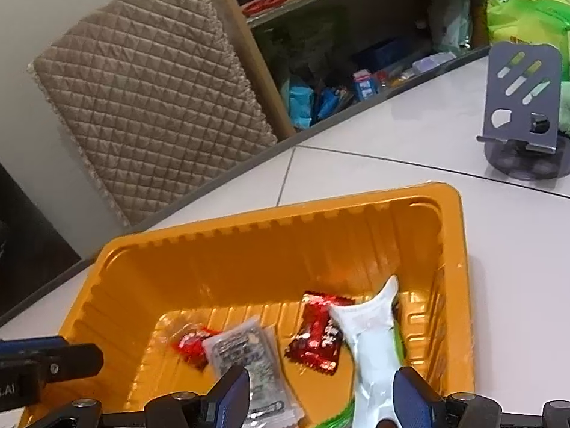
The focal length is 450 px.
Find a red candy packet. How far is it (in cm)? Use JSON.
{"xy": [317, 342], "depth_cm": 27.5}
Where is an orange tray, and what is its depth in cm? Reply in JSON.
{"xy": [243, 266], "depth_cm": 31.1}
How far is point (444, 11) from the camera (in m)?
0.99
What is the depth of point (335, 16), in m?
1.12
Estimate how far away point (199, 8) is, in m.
0.81
